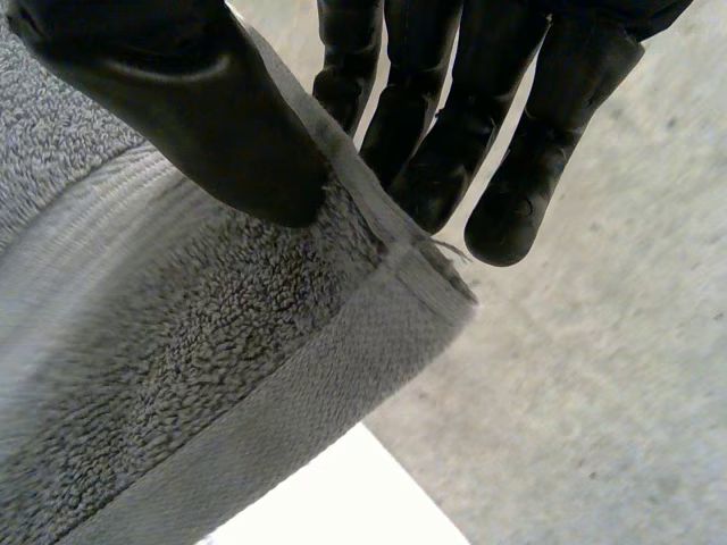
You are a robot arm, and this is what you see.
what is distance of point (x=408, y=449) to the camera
About 68.9 centimetres from the camera.
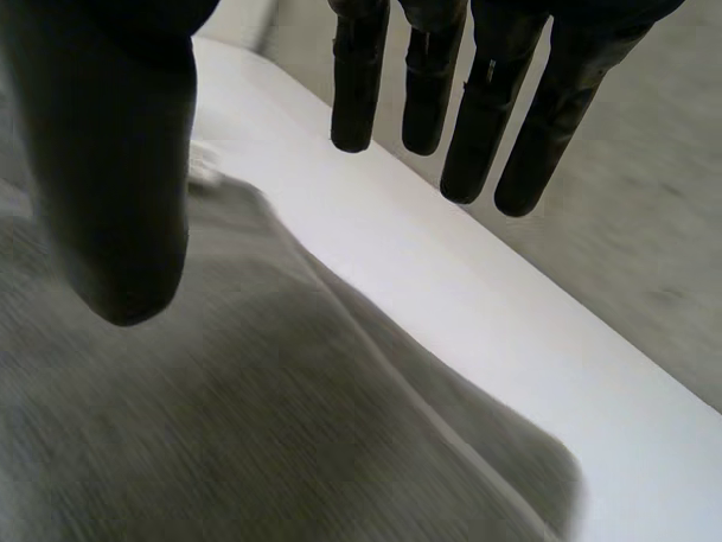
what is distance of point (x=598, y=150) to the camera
About 57.1 centimetres from the camera.
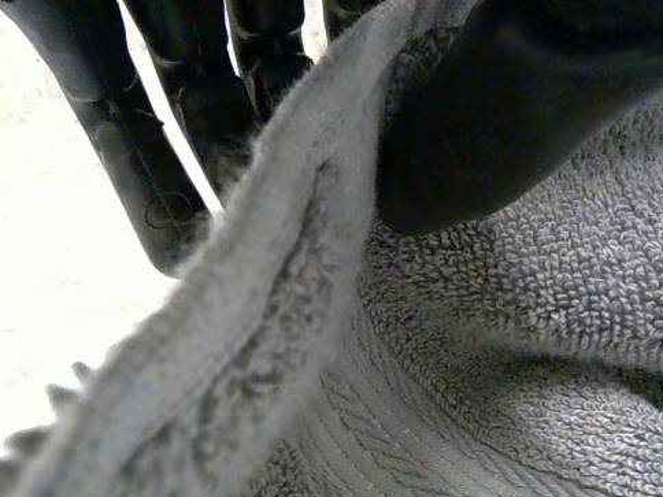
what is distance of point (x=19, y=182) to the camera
About 56.9 centimetres from the camera.
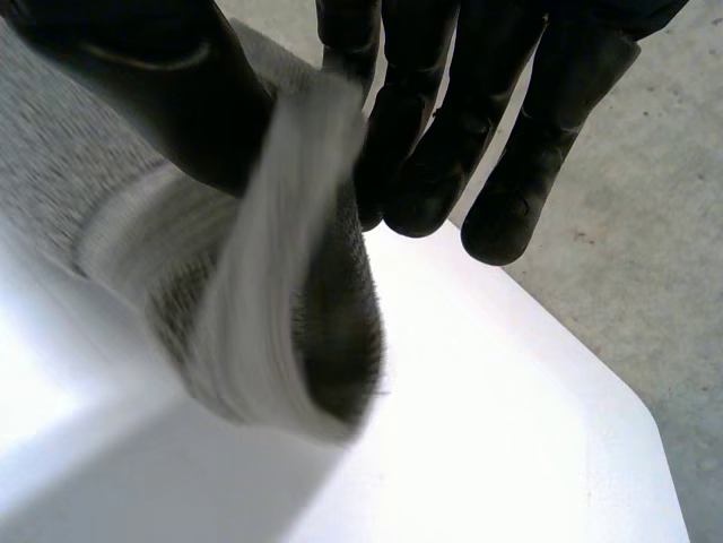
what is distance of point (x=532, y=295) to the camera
About 64.5 centimetres from the camera.
